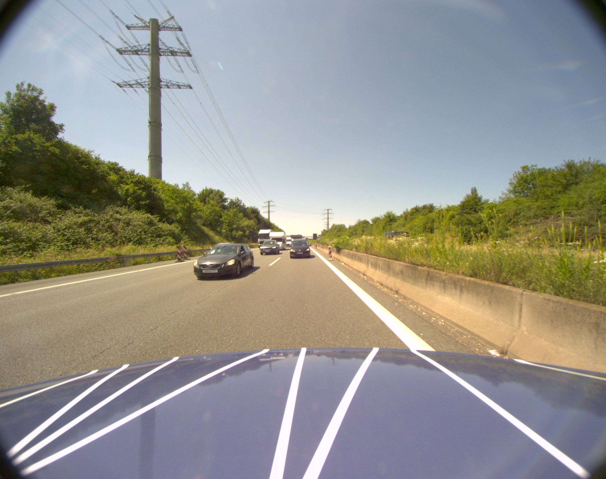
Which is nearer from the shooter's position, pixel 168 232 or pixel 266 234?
pixel 168 232

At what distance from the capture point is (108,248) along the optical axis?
17.3 m

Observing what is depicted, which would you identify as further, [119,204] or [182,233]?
[182,233]

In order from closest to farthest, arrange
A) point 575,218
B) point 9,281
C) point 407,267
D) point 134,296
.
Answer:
1. point 407,267
2. point 134,296
3. point 9,281
4. point 575,218

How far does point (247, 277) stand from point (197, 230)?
33.9m

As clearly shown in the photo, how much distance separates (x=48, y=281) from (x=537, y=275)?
57.9 ft

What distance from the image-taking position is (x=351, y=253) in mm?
11889

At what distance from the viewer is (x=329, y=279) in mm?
8708

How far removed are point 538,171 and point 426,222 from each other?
17556 mm

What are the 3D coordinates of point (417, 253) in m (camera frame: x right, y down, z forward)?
(3.29, 0.34, 6.18)

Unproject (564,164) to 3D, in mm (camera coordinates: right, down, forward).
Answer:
(30235, -9013, 24674)

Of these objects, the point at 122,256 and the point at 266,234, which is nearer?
the point at 122,256

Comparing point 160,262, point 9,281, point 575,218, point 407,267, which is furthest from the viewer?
point 575,218

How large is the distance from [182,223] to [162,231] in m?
7.65

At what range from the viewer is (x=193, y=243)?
3050cm

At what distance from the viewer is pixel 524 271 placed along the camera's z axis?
3174 mm

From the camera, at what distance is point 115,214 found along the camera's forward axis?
2245 cm

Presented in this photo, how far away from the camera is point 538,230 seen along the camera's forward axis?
23.1 m

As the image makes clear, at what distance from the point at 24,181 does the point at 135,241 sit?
12.5 metres

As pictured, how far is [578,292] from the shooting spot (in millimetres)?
2468

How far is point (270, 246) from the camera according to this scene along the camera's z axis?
23.8 meters

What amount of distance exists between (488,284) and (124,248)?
22925 mm

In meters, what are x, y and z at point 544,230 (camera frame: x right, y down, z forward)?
(25.11, -1.15, 22.24)
